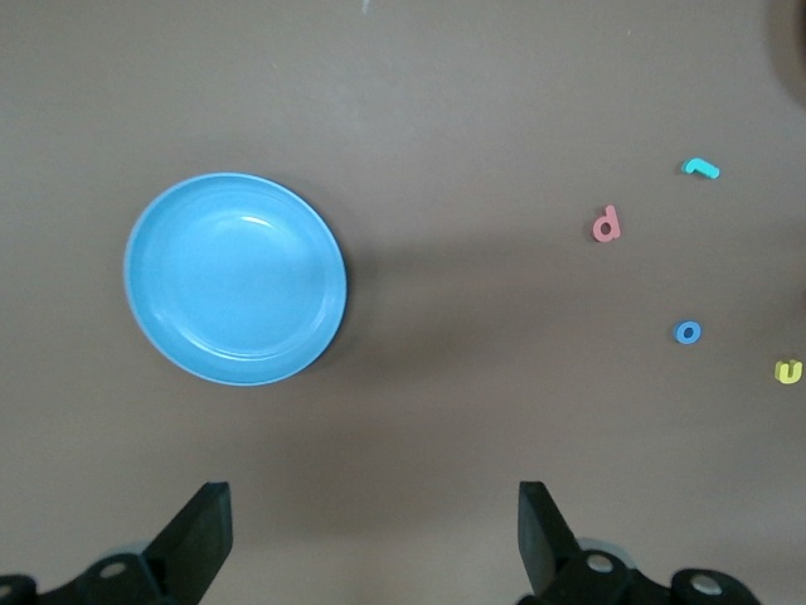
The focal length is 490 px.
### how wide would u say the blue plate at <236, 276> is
Approximately 19.7 cm

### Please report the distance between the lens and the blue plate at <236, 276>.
Approximately 45.8 cm

